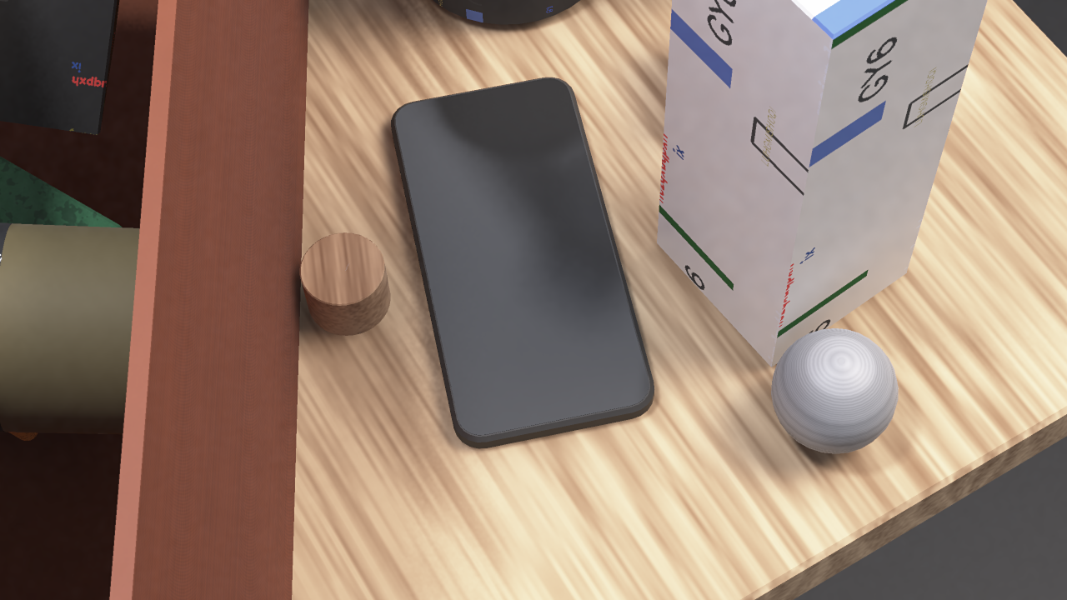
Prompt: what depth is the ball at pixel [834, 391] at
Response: 598 millimetres

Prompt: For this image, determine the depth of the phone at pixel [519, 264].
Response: 663 millimetres

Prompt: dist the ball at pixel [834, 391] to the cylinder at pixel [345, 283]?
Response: 176 millimetres

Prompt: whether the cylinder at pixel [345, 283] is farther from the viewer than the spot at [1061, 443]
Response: No

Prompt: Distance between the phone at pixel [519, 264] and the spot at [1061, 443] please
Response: 883 millimetres

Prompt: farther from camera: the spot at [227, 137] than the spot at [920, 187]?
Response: No

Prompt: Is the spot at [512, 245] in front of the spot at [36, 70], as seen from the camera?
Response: No

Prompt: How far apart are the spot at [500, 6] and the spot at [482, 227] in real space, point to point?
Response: 98 millimetres

